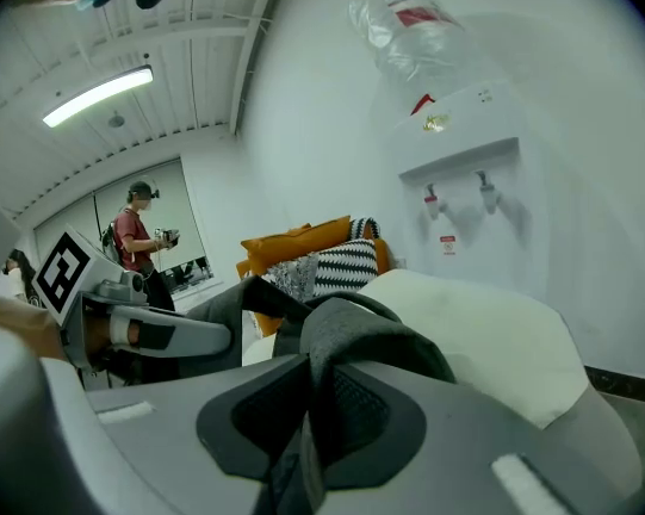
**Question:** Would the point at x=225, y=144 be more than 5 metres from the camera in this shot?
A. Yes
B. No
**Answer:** B

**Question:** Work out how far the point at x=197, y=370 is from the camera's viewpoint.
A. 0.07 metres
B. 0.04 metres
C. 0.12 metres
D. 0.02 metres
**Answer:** C

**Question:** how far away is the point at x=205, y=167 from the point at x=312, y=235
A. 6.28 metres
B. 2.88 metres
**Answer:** B

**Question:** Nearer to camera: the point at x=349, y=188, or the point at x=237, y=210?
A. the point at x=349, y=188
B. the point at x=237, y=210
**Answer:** A

